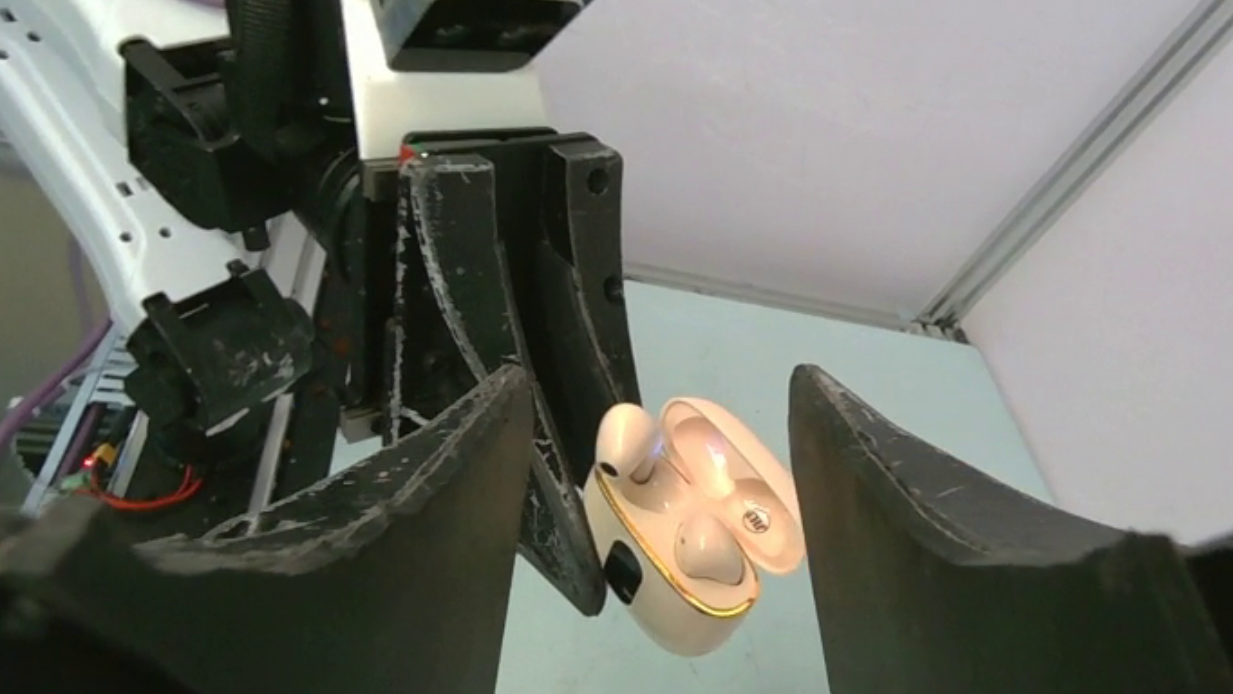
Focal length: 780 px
Can I get the width of the white earbud seen at 709,559?
Answer:
About 1.5 cm.
Between the white earbud seen at 709,559 and the beige case seen at 689,611, how far is it?
Answer:
About 1.3 cm.
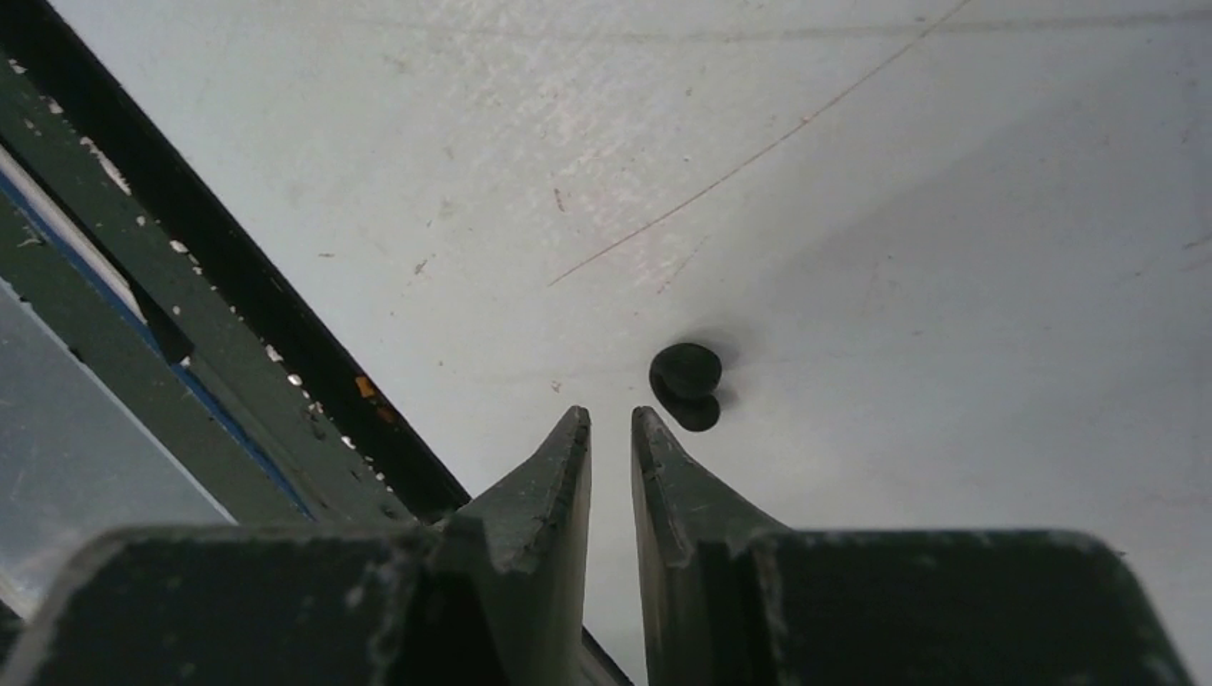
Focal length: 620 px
Can I get the width of the black earbud?
Answer:
About 1.9 cm.
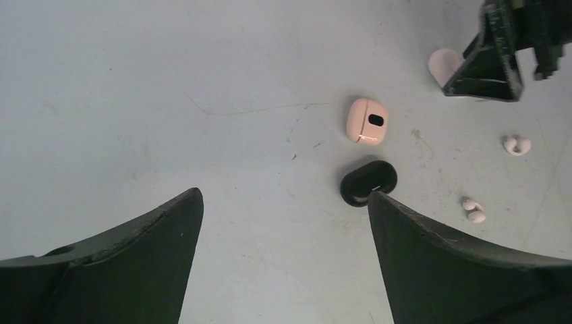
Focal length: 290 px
Can I get the width of the beige case?
Answer:
About 4.4 cm.
